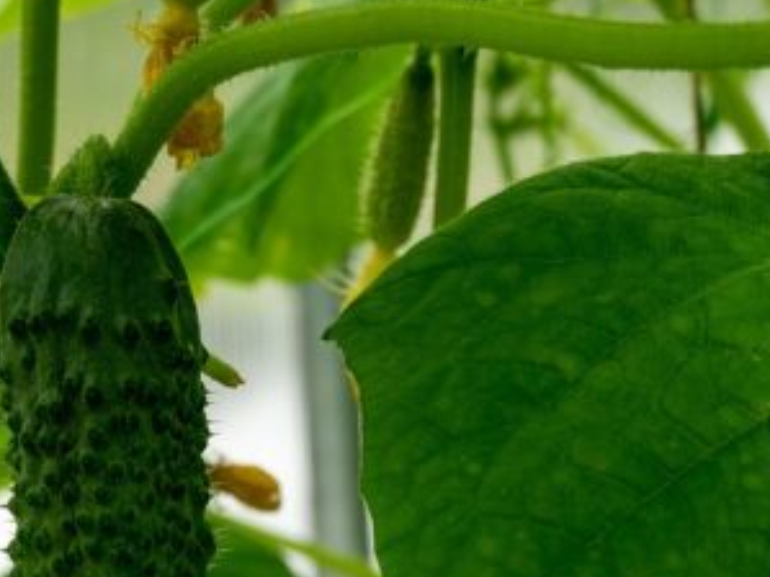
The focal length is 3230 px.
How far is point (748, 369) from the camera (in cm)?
48.5
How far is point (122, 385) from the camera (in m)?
0.458
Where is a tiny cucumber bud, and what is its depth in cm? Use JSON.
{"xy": [400, 160], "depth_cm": 57.7}
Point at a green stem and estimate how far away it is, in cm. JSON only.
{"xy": [511, 42], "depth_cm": 44.8}
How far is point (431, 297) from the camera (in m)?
0.489
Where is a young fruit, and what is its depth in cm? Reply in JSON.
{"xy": [109, 531], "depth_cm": 45.6}
